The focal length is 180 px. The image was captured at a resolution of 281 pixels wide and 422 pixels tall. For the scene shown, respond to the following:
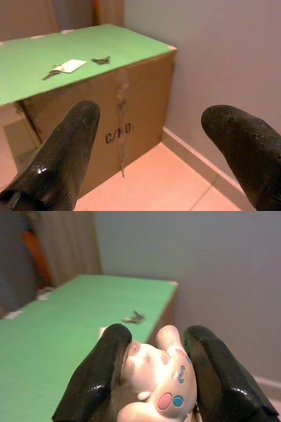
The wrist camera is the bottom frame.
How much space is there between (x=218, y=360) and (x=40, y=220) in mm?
1105

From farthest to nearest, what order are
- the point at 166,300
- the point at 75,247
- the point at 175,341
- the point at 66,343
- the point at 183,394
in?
1. the point at 75,247
2. the point at 166,300
3. the point at 66,343
4. the point at 175,341
5. the point at 183,394

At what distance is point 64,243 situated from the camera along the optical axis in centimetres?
91.3

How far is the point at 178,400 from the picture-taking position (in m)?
0.067

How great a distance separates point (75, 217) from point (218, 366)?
0.954 metres

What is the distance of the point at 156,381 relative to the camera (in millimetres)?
73

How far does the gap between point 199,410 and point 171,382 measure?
0.018m

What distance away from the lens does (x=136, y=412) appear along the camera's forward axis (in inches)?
2.65

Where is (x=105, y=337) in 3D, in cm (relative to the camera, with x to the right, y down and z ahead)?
(-1.6, 0.9, 7.8)

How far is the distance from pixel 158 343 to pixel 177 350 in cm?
1.8

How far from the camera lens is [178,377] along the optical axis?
0.235ft

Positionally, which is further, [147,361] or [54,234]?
[54,234]

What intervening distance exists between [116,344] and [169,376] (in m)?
0.025

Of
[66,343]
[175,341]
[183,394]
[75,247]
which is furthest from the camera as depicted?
[75,247]

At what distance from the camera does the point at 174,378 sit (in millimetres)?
71

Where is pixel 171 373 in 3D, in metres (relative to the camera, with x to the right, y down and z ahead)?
(0.012, 0.023, 0.073)

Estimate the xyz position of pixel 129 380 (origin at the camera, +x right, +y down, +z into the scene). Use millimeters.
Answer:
(-5, 26, 73)

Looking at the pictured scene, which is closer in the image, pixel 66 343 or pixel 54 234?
pixel 66 343

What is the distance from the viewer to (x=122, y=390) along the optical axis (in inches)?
2.96

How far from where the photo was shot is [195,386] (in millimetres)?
75

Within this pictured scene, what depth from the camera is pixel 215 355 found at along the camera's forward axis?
0.066 meters

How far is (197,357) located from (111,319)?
16.77 inches

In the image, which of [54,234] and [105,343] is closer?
[105,343]
